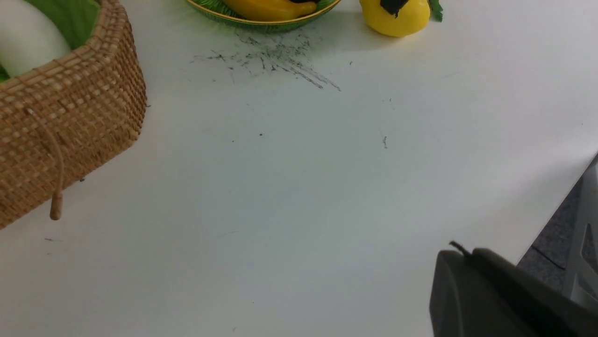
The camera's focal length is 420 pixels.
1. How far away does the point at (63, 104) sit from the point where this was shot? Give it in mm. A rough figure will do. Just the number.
326
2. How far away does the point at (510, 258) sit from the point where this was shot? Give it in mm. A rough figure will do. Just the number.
424
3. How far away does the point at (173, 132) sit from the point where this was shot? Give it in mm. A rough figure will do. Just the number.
441
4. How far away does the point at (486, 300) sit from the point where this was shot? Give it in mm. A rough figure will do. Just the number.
87
